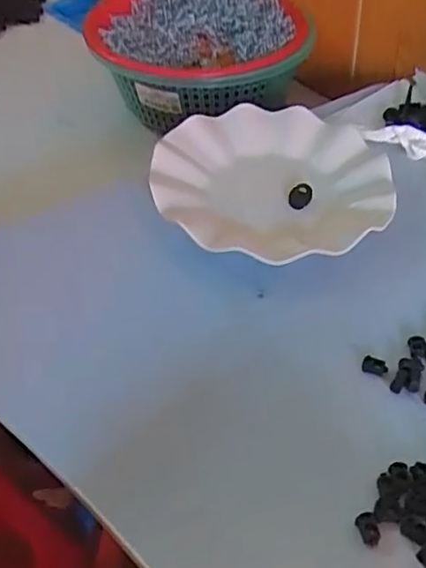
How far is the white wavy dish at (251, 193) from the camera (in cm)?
47.3
